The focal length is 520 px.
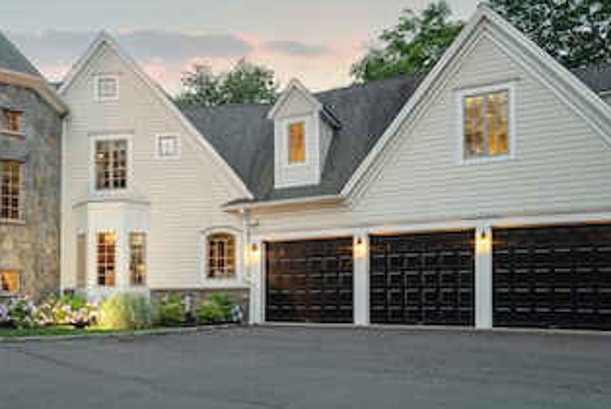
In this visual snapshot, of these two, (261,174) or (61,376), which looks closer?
(61,376)

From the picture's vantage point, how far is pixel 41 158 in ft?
53.2

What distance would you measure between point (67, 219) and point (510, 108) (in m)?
14.1

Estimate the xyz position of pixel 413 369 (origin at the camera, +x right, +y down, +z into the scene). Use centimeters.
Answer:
(152, 250, 833)

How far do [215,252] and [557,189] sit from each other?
963 cm

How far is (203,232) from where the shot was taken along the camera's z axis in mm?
17181

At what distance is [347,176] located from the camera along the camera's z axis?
54.7 ft

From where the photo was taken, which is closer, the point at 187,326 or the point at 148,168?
the point at 187,326

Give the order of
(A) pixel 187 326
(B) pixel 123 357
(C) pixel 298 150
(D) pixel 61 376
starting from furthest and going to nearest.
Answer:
(C) pixel 298 150, (A) pixel 187 326, (B) pixel 123 357, (D) pixel 61 376

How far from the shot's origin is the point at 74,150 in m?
17.8

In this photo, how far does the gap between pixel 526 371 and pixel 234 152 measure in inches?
510

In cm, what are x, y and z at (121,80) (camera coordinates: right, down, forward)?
(-667, -447, 1803)

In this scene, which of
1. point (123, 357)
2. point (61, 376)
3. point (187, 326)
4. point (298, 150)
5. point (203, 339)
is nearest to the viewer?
point (61, 376)

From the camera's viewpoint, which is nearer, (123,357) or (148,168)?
(123,357)

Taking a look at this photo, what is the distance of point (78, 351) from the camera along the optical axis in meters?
9.01

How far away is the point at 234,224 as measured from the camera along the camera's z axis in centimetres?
1719

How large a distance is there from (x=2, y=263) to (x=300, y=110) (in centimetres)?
1066

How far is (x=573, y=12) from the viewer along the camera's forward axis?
84.5ft

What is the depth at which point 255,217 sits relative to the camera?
56.0ft

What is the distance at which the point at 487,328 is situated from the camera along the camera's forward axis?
1483cm

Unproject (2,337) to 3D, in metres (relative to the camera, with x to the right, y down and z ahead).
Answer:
(-6.82, 3.01, 10.39)

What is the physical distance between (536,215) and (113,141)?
13074 millimetres

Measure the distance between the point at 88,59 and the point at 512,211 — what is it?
47.1ft
